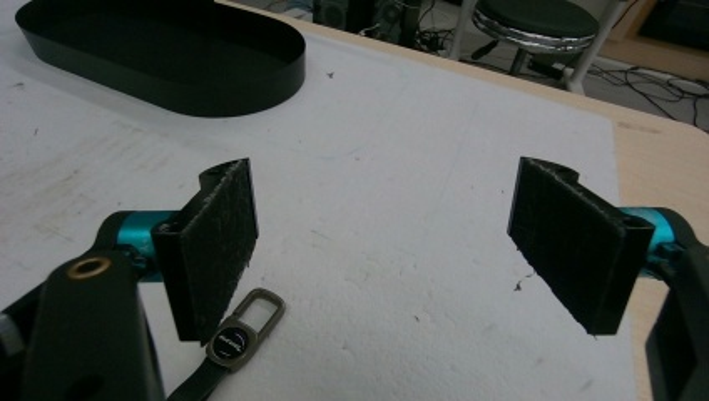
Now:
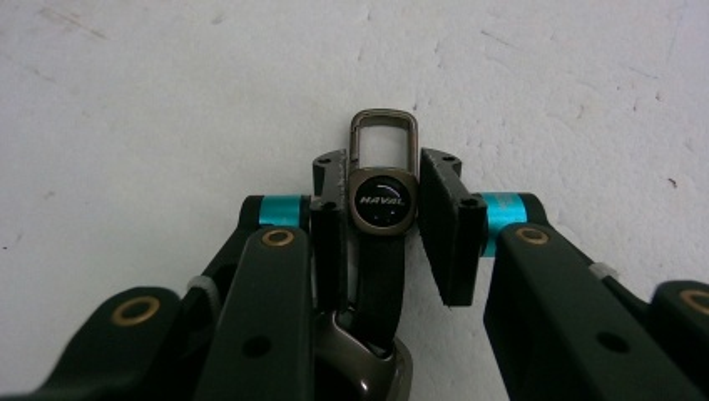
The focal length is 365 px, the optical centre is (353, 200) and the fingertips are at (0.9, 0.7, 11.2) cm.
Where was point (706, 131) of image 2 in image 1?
[440, 285]
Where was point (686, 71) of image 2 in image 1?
[432, 250]
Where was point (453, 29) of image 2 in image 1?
[294, 229]
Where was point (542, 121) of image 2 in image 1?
[341, 283]
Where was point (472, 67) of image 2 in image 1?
[302, 252]
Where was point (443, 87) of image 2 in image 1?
[282, 265]
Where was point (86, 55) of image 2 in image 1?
[56, 253]
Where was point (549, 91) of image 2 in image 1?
[348, 265]
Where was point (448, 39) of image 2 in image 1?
[290, 235]
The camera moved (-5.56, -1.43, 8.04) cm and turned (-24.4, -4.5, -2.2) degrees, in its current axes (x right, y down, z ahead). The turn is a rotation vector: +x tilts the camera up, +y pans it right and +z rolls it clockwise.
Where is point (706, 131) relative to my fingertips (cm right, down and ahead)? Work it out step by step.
Same point in image 1: (440, 285)
Lens distortion: small
Corrected for the turn = (440, 285) rotated by (24.4, 4.5, 2.2) degrees = (470, 131)
Parallax in x = 470 - 706 = -236 px
Pixels from centre = 470 - 353 = 117 px
Depth = (focal length × move right - pixels from centre × move ahead) / parallax = (365 × (-5.56) - 117 × 8.04) / (-236) = (-2029.4 - 940.68) / (-236) = -2970.08 / (-236) = 12.6 cm
Right of the camera = (x - centre x) × depth / focal length = (706 - 353) × 12.6 / 365 = 12.2 cm
Down from the camera = (y - centre y) × depth / focal length = (131 - 200) × 12.6 / 365 = -2.4 cm
Offset = (right, down, depth) - fingertips = (12.2, -2.4, 12.6) - (0.9, 0.7, 11.2) = (11.3, -3.1, 1.4) cm
Between the fingers? no
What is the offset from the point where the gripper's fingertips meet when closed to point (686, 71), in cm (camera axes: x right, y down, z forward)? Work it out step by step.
Same point in image 1: (432, 250)
Lens distortion: small
Corrected for the turn = (432, 250) rotated by (24.4, 4.5, 2.2) degrees = (467, 94)
Parallax in x = 467 - 686 = -219 px
Pixels from centre = 467 - 353 = 114 px
Depth = (focal length × move right - pixels from centre × move ahead) / parallax = (365 × (-5.56) - 114 × 8.04) / (-219) = (-2029.4 - 916.56) / (-219) = -2945.96 / (-219) = 13.5 cm
Right of the camera = (x - centre x) × depth / focal length = (686 - 353) × 13.5 / 365 = 12.3 cm
Down from the camera = (y - centre y) × depth / focal length = (71 - 200) × 13.5 / 365 = -4.8 cm
Offset = (right, down, depth) - fingertips = (12.3, -4.8, 13.5) - (0.9, 0.7, 11.2) = (11.4, -5.5, 2.3) cm
Between the fingers? no
